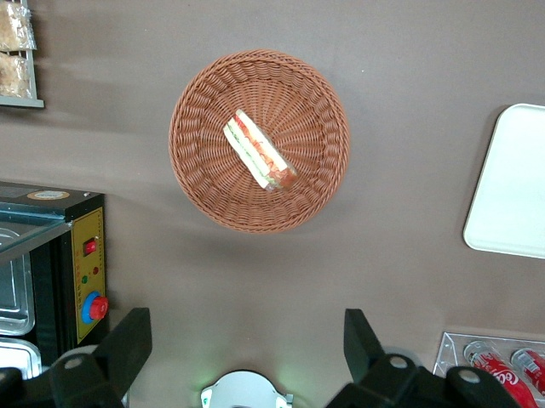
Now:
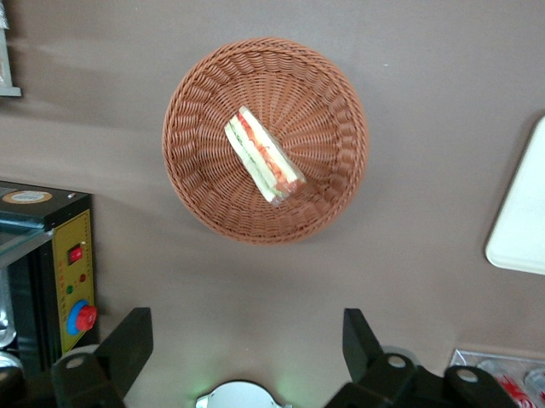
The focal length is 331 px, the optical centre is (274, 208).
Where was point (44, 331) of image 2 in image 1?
[62, 315]
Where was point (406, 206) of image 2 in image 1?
[389, 196]
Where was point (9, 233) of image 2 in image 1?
[32, 224]
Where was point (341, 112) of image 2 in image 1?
[324, 112]
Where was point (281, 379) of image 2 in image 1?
[282, 368]
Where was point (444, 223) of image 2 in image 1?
[424, 211]
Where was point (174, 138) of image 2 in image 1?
[179, 138]
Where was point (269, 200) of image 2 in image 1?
[263, 187]
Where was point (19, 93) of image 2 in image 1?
[42, 105]
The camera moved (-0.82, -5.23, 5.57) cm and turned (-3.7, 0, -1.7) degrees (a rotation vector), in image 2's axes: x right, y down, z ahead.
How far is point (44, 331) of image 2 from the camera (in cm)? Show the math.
In image 1: (62, 315)
Lens distortion: small
With the camera's turn undone = (62, 315) rotated by (3.7, 0, 1.7) degrees = (63, 286)
Shift in y = 286 - 331 = -45 px
Pixels from centre = 286 - 208 = 78 px
Depth = (focal length × move down - pixels from centre × move ahead) / shift = (331 × (-5.23) - 78 × 5.57) / (-45) = (-1731.13 - 434.46) / (-45) = -2165.59 / (-45) = 48.1 cm
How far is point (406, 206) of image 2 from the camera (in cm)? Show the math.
In image 1: (389, 196)
Lens distortion: small
With the camera's turn undone = (389, 196) rotated by (3.7, 0, 1.7) degrees = (390, 178)
Shift in y = 178 - 206 = -28 px
Pixels from centre = 178 - 208 = -30 px
Depth = (focal length × move down - pixels from centre × move ahead) / shift = (331 × (-5.23) - (-30) × 5.57) / (-28) = (-1731.13 - (-167.1)) / (-28) = -1564.03 / (-28) = 55.9 cm
